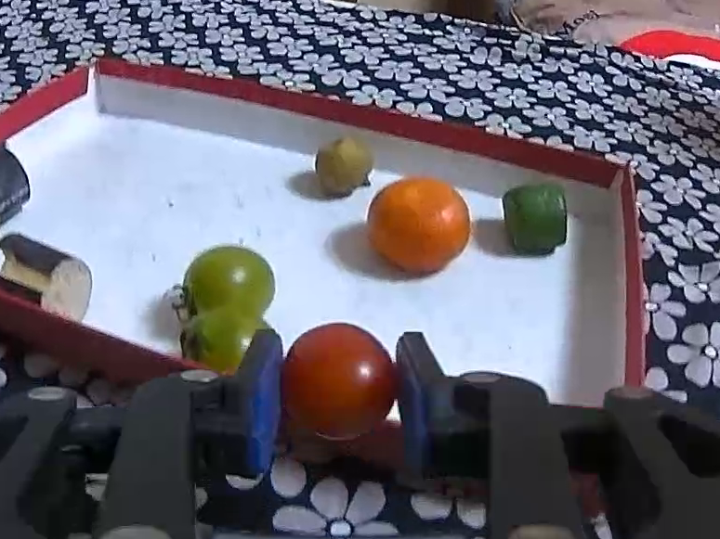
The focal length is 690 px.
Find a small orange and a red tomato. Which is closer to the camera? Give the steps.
Small orange: at (418, 220), depth ≈ 28.9 cm
Red tomato: at (336, 370), depth ≈ 13.0 cm
Compare the depths: 13.0 < 28.9
Closer to the camera: red tomato
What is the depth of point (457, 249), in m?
0.29
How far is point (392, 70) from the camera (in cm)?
53.4
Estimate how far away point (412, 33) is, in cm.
61.1
